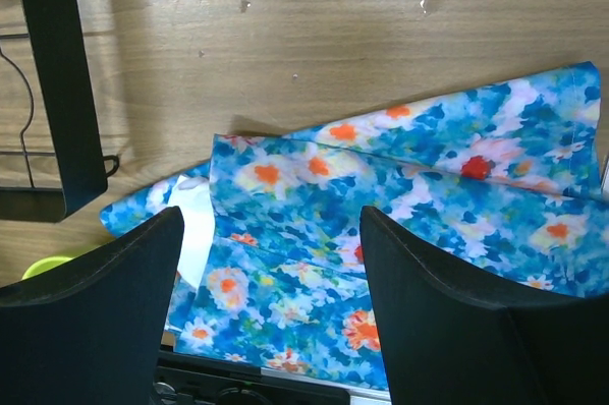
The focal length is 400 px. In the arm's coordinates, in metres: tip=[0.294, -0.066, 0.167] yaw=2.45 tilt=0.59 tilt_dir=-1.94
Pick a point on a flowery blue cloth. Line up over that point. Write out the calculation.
Flowery blue cloth: pixel (488, 170)
Going straight down, the gripper lands at: (319, 128)
Error right in the image: about 0.117 m
Error up in the image: about -0.027 m
Image right, in the arm's axes = (cos(yaw), sin(yaw)) = (cos(2.45), sin(2.45)) = (-0.770, 0.638)
Image up, in the arm's axes = (-sin(yaw), cos(yaw)) = (-0.638, -0.770)
Move = error right * image right + error up * image up = 0.117 * (-0.770, 0.638) + (-0.027) * (-0.638, -0.770) = (-0.073, 0.095) m
New position = tip + move = (0.294, -0.066) + (-0.073, 0.095) = (0.221, 0.029) m
Distance to move = sqrt((-0.073)^2 + 0.095^2) = 0.120 m
Lined up before moving (within 0.02 m)? 0.120 >= 0.02, so no
